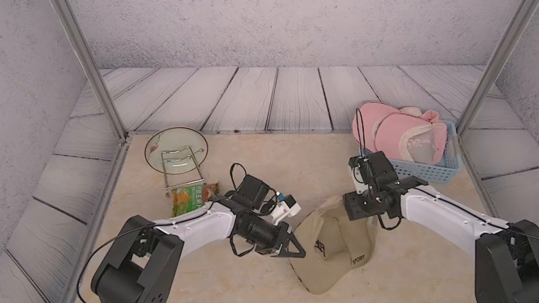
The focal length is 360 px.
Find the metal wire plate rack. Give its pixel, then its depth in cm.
(168, 186), 105.9 cm
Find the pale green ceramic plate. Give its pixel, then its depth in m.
(175, 149), 1.011 m
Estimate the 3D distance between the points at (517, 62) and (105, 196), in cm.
125.5
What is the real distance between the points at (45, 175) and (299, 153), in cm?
71.6
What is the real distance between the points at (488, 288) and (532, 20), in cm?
78.8
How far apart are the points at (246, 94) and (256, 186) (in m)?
0.467
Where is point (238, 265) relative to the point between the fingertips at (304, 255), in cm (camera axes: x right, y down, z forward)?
-16.2, 5.1, 9.2
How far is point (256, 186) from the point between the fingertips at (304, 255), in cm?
20.9
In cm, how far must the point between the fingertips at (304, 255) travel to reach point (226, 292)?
22.0
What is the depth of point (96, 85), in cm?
108.8
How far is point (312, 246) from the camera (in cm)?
86.5
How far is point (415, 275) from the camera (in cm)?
90.9
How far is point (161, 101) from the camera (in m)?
1.176
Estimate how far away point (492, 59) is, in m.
1.046
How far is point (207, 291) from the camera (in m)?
0.884
